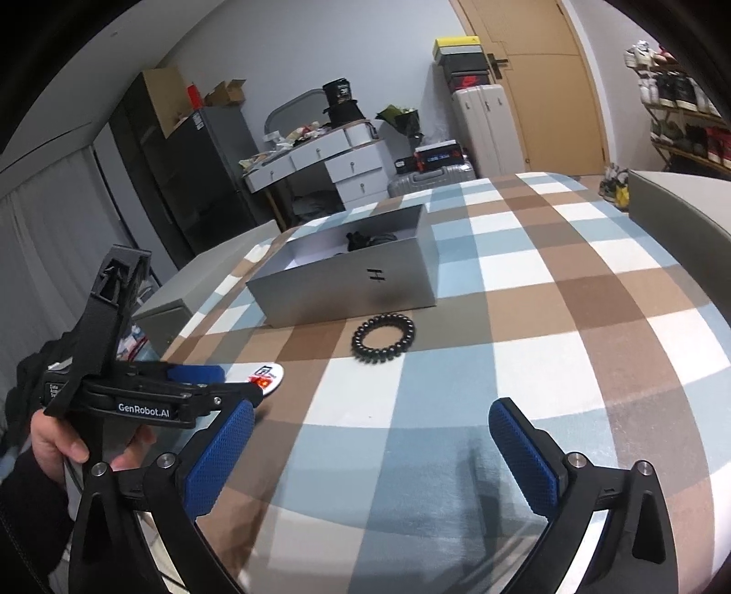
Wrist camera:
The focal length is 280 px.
Tell me the distance from the viewpoint to the spot at (474, 267).
Answer: 26.5 centimeters.
quick q: the spot at (424, 317) farther from cam than the spot at (548, 225)?
Answer: Nope.
Point to any box. It may not be in the frame, in which case answer "none".
Answer: (347, 291)
